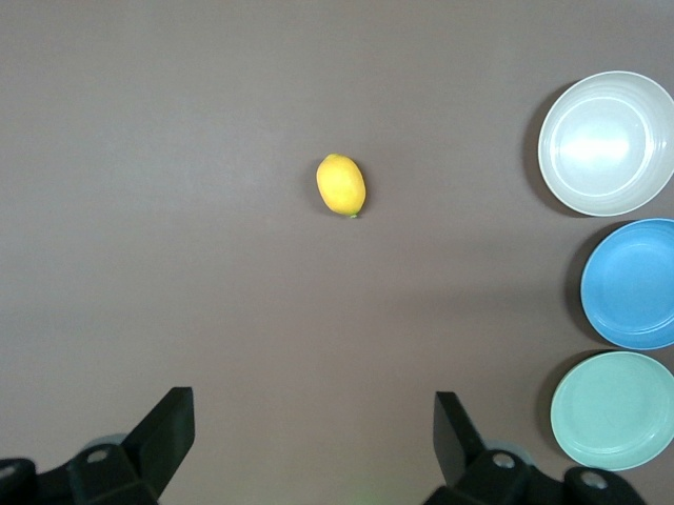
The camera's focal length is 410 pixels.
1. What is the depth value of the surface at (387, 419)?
about 661 millimetres
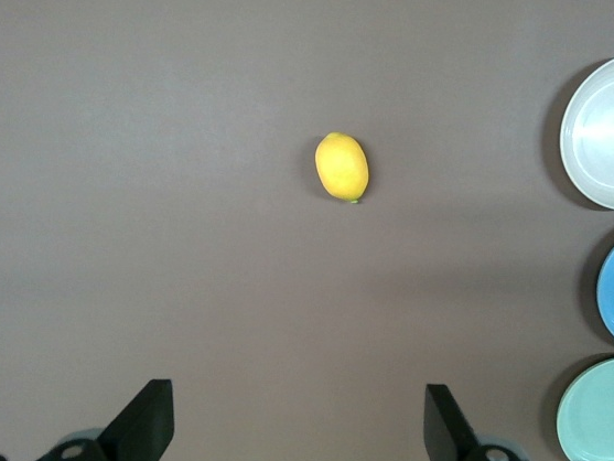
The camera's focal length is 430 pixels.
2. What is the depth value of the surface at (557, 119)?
about 549 millimetres
